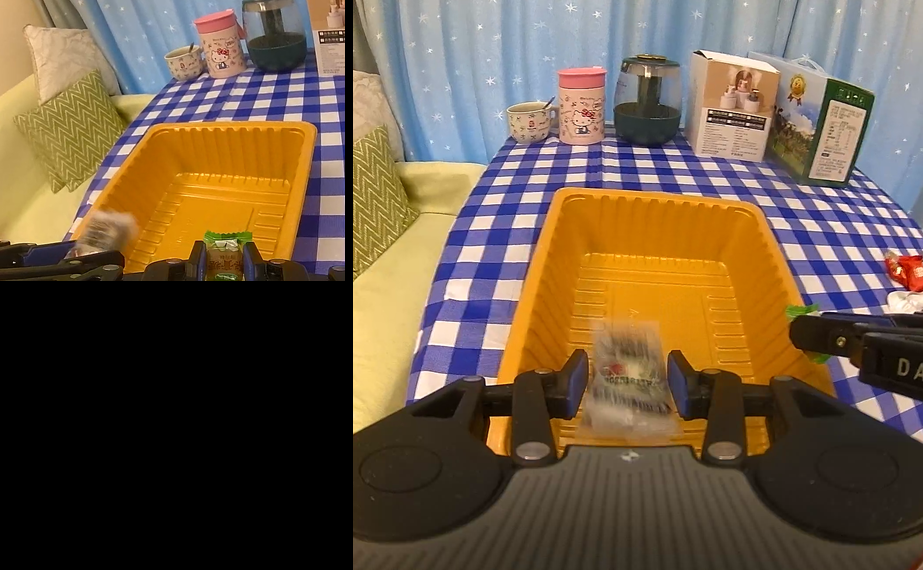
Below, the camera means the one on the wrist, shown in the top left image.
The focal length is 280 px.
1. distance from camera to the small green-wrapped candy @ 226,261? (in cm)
About 12.2 centimeters.
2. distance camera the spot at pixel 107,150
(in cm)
122.5 centimeters or so.
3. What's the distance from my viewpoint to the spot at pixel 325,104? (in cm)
40.7 centimeters.
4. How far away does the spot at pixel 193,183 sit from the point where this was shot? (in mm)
Close to 372 millimeters.
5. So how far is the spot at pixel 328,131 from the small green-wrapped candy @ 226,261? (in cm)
Approximately 30.4 centimeters.
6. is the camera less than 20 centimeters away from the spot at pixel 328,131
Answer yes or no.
No
